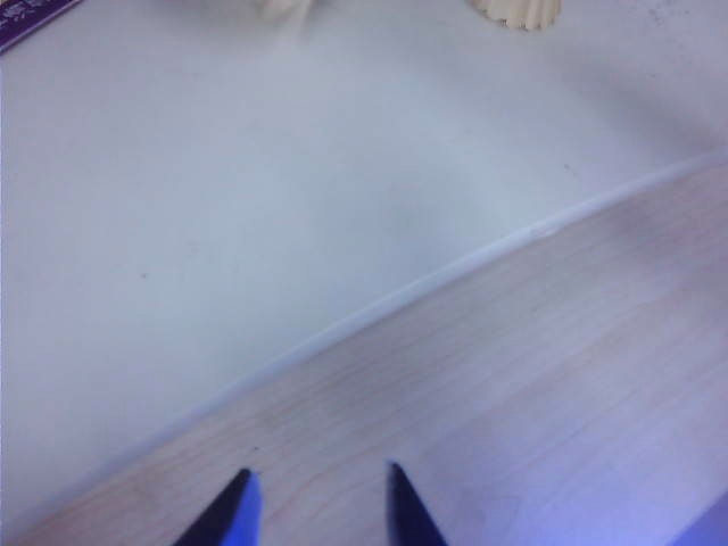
Left or right: where is the purple card relative to the jaws?
A. right
B. left
Answer: B
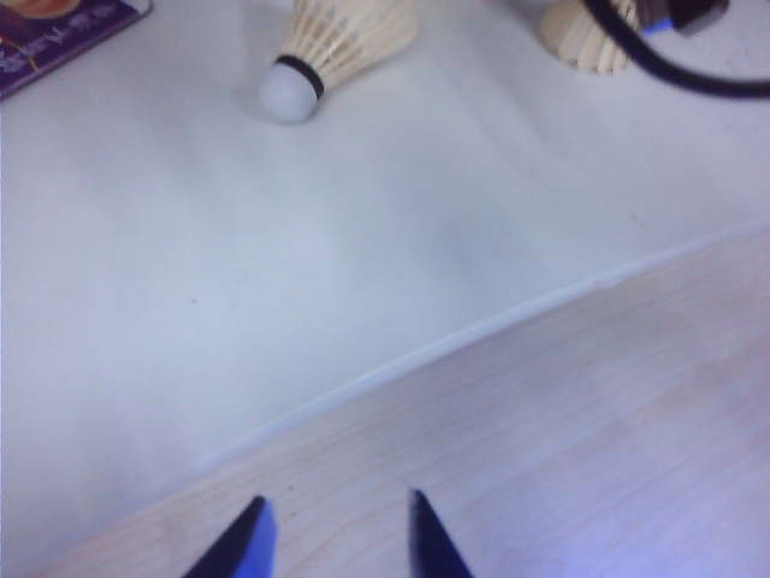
Left or right: where is the purple card relative to the jaws?
A. right
B. left
Answer: B
